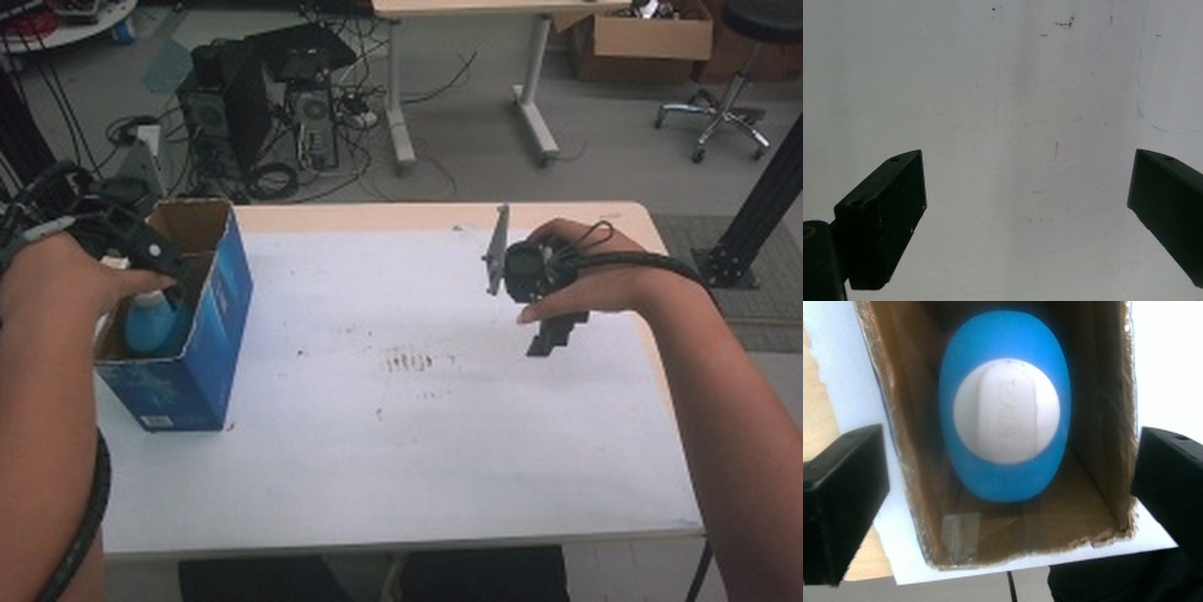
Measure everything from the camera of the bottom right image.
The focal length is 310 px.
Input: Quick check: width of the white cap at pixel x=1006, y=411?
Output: 1.3 inches
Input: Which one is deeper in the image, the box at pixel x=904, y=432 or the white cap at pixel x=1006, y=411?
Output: the box
